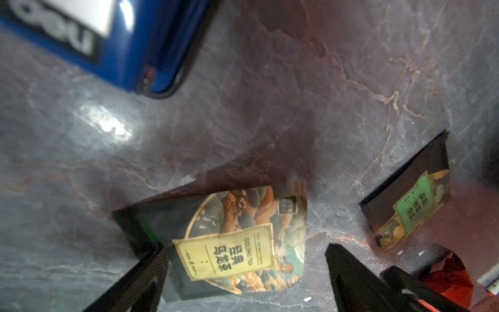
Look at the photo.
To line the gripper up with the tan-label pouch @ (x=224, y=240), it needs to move 13 millimeters to the left.
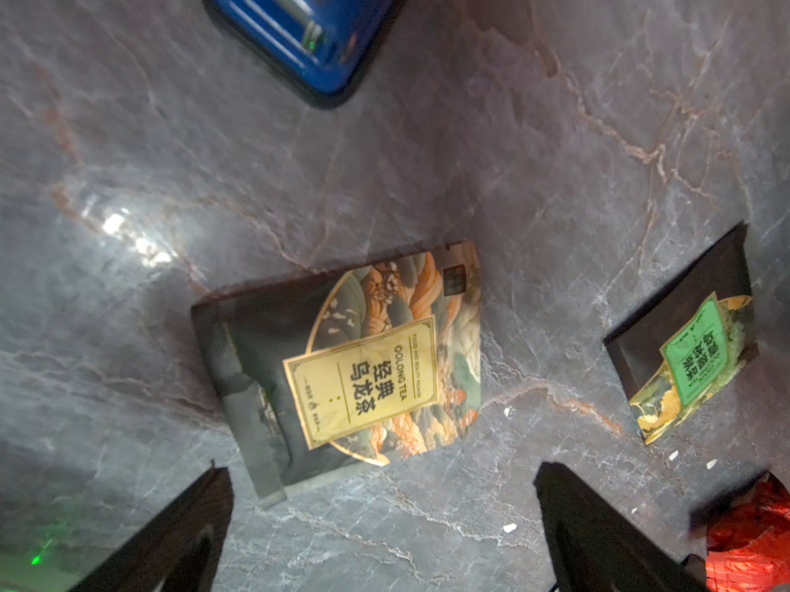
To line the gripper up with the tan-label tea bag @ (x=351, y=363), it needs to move 11 millimeters to the left.
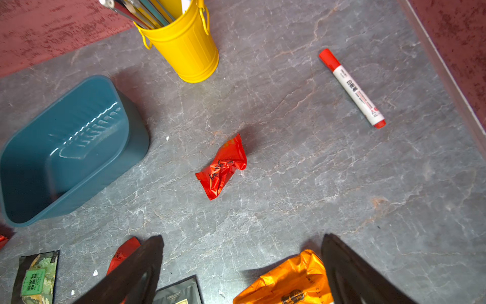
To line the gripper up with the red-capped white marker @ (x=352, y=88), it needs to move 169 millimeters to the right.
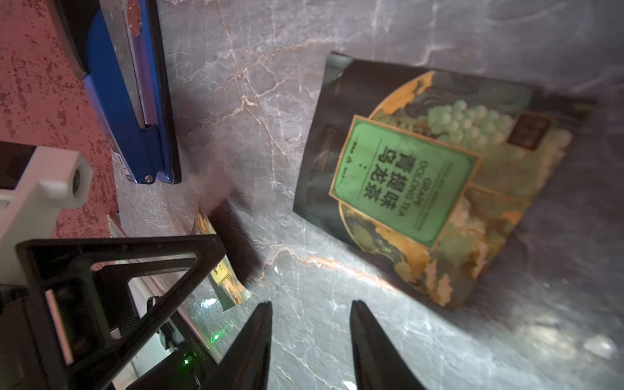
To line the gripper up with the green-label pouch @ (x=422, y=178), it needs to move 44 millimeters to the right.
